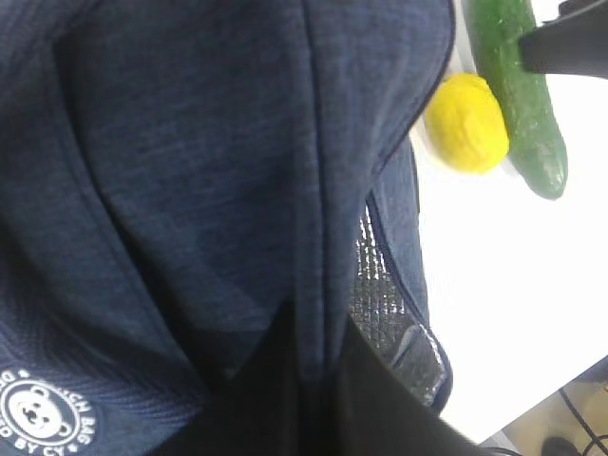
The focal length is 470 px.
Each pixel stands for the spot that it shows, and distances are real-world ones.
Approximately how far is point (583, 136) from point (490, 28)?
13.2 cm

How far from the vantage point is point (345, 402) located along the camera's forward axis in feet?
0.246

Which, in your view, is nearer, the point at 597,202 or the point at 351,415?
the point at 351,415

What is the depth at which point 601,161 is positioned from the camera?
39.1cm

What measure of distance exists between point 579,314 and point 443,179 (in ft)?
0.592

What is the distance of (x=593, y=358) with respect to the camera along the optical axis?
0.412 meters

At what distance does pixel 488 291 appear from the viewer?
371 mm

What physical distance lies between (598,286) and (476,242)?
0.134 meters

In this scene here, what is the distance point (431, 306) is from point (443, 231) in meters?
0.058

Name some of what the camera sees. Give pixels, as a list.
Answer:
- lunch bag [189, 171]

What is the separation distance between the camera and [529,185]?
0.369 metres

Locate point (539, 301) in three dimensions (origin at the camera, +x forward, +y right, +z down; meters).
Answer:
(0.388, 0.193, 0.073)

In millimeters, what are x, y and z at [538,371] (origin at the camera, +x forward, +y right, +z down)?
(395, 196, 133)

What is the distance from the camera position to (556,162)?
1.145 ft

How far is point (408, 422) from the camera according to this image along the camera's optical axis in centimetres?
6.9

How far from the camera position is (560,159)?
0.349 meters

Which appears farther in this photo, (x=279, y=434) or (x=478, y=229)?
(x=478, y=229)
